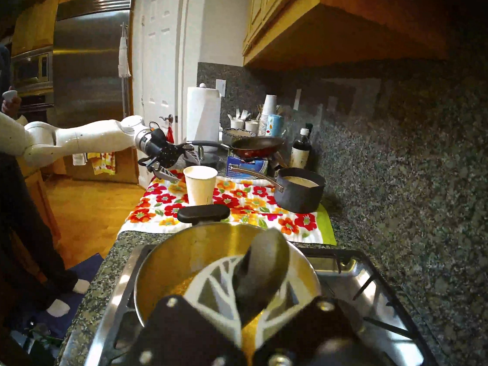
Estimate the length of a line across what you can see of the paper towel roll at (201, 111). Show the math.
Real size ≈ 14.9 cm
Endpoints: (187, 111), (220, 112)
Apparent size = √((220 - 187)² + (112 - 111)²) = 33 px
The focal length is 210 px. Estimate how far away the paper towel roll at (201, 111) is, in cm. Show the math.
Depth = focal length · real size / apparent size = 210 · 14.9 / 33 = 94.8 cm
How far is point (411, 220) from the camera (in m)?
0.404
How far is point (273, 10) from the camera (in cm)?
46.0
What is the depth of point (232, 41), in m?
1.310
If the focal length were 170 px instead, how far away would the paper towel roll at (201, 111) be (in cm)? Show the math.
Depth = focal length · real size / apparent size = 170 · 14.9 / 33 = 76.8 cm
